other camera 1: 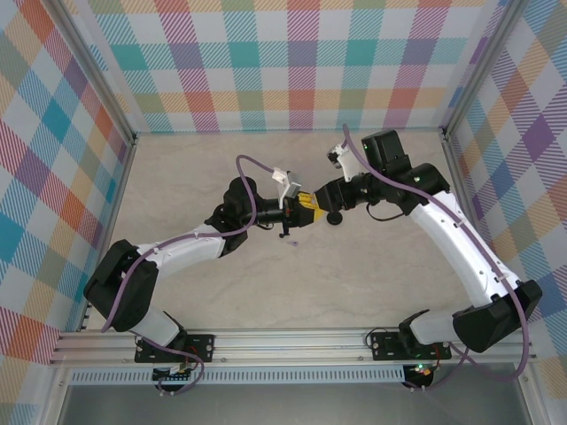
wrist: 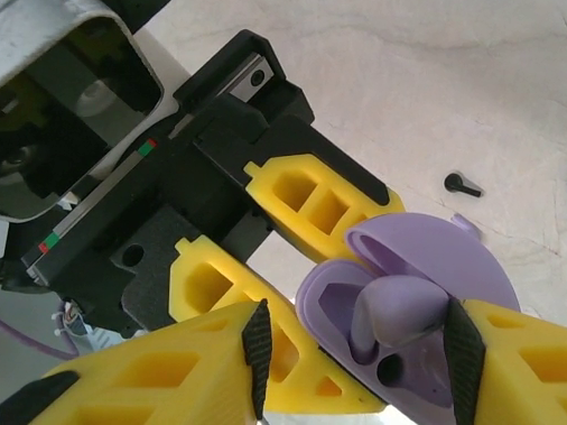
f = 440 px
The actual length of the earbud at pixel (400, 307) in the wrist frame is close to 2.3 centimetres.
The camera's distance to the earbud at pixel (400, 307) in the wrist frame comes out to 9.0 centimetres.
